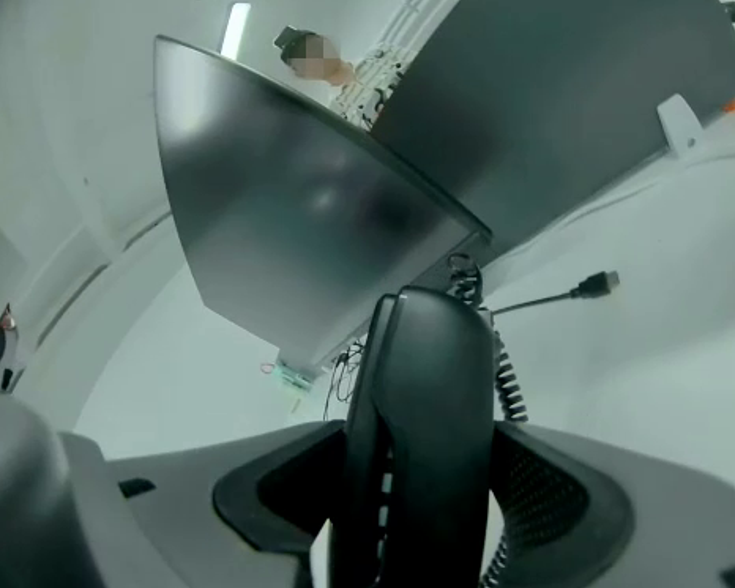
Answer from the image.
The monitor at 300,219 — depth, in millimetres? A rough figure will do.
254 mm
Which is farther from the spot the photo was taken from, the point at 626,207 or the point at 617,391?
The point at 626,207
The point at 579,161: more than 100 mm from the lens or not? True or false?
True
